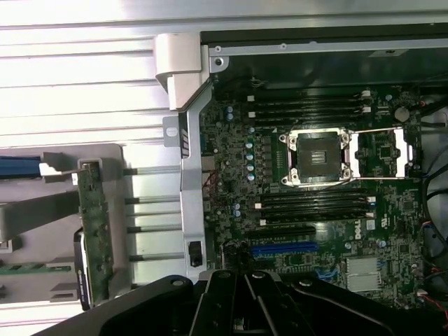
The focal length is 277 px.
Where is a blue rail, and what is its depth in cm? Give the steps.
Location: (17, 168)
Endpoints: (20, 156), (20, 178)
Apparent size = 178 - 156 = 22 px
True size ≈ 2.3 cm
Distance from the camera = focal length × true size / apparent size = 277 × 2.3 / 22 = 29.0 cm
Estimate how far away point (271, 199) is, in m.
0.360
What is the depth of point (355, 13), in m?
0.370
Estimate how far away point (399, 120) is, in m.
0.358
